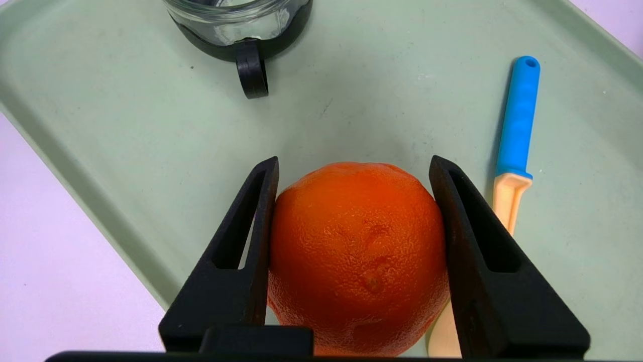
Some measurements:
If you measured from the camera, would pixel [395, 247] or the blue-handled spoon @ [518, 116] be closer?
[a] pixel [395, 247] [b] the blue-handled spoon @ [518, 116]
a
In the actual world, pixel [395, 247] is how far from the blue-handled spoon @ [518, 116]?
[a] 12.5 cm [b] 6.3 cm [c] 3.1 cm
a
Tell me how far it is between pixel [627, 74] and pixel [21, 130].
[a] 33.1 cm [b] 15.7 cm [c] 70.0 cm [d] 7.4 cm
a
